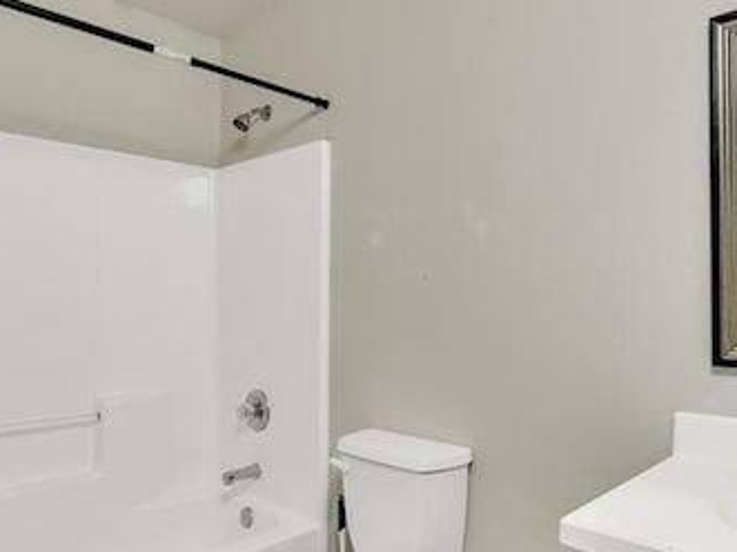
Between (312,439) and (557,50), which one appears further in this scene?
(312,439)

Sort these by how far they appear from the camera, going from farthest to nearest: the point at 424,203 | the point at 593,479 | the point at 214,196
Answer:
the point at 214,196, the point at 424,203, the point at 593,479

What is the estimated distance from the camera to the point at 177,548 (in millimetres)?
2540

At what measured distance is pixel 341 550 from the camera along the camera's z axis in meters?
2.18

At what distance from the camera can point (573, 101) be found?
1.63 m

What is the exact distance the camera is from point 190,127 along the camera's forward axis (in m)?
2.90

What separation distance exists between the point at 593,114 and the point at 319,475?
1552 mm

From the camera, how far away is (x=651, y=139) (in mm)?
1488

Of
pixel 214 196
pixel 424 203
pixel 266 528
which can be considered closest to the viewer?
pixel 424 203

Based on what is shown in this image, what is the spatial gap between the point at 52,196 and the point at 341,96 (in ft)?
3.72

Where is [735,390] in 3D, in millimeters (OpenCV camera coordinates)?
(826, 257, 1346)

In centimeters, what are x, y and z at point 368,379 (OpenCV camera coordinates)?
(1, 37, 218)

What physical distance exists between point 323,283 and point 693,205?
1.31 meters

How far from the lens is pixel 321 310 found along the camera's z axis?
231 cm

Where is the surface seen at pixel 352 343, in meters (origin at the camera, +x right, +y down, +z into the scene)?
(-0.05, 0.25, 2.24)

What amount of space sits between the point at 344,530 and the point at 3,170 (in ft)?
5.68

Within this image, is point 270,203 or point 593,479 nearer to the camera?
point 593,479

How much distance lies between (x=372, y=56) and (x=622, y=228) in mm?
1114

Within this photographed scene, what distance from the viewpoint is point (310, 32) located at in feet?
8.03

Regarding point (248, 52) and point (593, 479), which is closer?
point (593, 479)

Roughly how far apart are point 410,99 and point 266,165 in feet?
2.51

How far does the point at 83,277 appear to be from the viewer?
7.96 feet

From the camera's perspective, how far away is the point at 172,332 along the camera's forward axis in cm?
265
